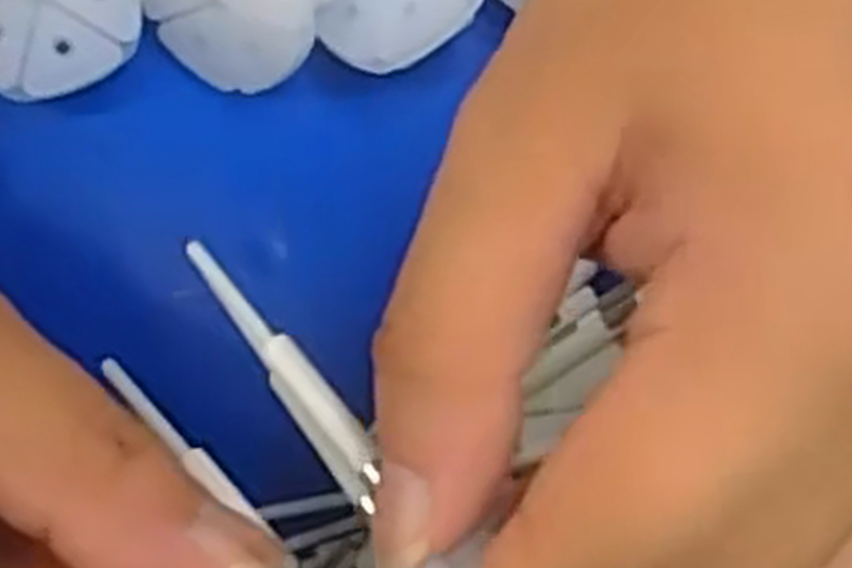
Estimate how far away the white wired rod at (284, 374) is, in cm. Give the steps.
Edge pixels: (189, 241), (375, 506)
Physical size ≈ 4.8 cm
Apparent size = √((375 − 189)² + (506 − 241)²) = 324 px
Focal length ≈ 1350 px
Distance = focal length × physical size / apparent size = 1350 × 4.8 / 324 = 20.0 cm
